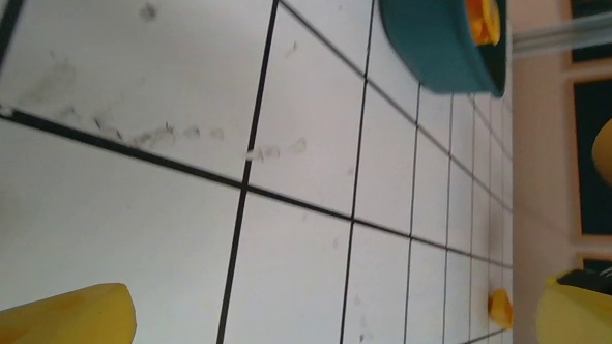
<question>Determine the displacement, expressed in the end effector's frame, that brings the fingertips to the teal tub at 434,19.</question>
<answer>right: 7.2 cm / up: 3.0 cm / forward: 23.3 cm</answer>
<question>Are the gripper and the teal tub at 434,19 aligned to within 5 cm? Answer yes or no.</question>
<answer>no</answer>
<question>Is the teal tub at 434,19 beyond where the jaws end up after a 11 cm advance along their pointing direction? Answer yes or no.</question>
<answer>yes</answer>
